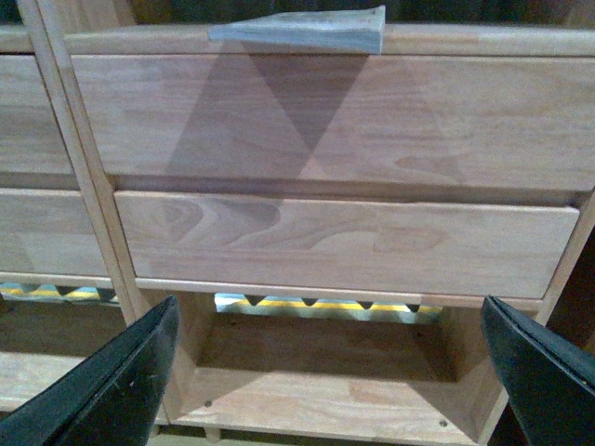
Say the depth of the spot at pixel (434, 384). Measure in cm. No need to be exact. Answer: approximately 76 cm
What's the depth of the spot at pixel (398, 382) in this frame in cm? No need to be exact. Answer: approximately 77 cm
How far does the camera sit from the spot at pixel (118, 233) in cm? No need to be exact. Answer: approximately 48 cm
